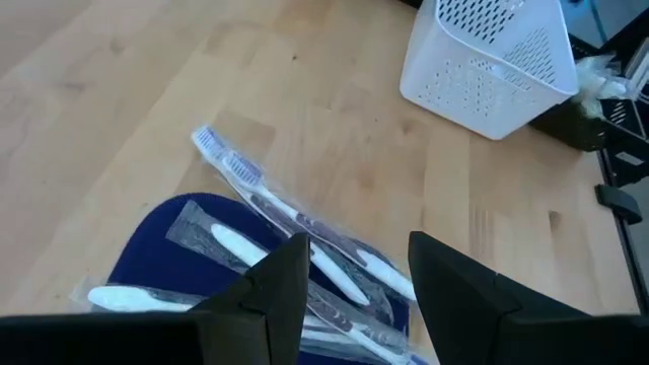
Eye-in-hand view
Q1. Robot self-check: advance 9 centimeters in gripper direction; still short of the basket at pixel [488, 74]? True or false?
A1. True

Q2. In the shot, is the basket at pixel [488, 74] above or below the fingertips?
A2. Above

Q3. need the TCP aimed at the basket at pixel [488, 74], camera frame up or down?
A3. Up

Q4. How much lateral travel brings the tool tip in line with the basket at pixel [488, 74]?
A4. Right: 12.9 centimeters

